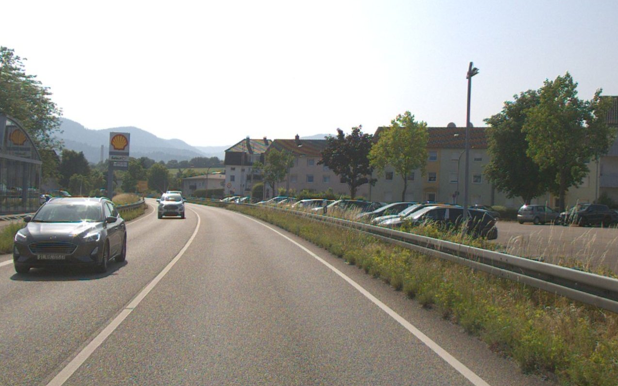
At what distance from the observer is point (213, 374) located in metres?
6.86

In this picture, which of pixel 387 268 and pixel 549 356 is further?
pixel 387 268

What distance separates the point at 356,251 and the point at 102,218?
6060mm

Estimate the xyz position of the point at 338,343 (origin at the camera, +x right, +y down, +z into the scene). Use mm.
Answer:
(318, 1544, 8463)

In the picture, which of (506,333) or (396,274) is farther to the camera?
(396,274)

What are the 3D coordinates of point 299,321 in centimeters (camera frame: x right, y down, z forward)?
(-13, 154, 991)

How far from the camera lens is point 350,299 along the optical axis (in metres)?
12.2

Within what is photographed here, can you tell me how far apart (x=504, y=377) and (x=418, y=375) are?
2.40 feet

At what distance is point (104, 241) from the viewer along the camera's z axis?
16105mm

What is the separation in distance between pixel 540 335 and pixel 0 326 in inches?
248

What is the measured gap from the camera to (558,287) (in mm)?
8654

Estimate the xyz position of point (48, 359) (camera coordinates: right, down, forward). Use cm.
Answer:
(-250, 152, 744)

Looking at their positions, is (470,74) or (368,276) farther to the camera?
(470,74)

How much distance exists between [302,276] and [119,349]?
7.92m

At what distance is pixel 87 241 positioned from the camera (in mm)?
15936

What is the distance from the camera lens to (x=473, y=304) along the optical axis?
32.1 feet

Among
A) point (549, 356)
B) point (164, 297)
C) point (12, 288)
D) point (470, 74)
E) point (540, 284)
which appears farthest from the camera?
point (470, 74)

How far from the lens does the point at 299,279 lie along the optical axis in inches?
594

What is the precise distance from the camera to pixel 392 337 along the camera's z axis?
8.86 meters

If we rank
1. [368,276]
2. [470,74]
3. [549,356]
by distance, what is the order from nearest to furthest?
[549,356] < [368,276] < [470,74]

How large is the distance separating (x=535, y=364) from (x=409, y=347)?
153cm

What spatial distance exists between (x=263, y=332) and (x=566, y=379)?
3.65 meters

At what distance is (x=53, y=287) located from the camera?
13.6m
